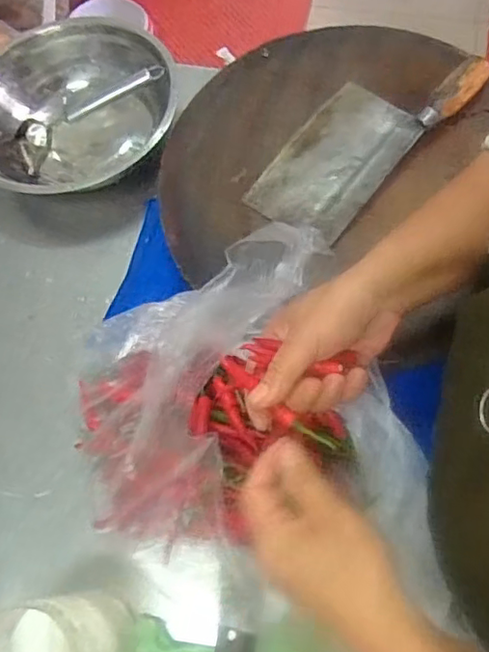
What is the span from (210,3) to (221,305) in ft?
5.51

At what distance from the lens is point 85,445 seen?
0.51m

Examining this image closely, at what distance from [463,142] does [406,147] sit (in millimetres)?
59

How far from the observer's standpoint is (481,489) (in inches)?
11.03

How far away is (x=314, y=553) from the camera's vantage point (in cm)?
32.6

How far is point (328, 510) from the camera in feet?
1.11

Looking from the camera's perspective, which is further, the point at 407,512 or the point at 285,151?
the point at 285,151

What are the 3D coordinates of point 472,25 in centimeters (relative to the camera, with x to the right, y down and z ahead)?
(74.3, -98.4, 166.4)

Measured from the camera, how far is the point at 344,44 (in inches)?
23.07

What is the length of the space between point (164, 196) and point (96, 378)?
18.1 cm

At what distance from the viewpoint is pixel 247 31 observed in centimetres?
186.6

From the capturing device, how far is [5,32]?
4.699 feet

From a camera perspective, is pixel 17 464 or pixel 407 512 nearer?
pixel 407 512

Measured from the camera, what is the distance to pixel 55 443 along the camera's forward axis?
1.830ft

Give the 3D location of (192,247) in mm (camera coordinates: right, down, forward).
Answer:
(-42, -77, 537)

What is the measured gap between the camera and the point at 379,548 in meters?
0.33

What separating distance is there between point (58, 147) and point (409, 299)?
0.47m

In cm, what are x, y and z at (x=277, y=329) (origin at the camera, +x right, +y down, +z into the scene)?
(2.6, -0.1, 39.9)

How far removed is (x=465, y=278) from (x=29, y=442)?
1.339 feet

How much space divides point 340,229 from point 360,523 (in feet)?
0.91
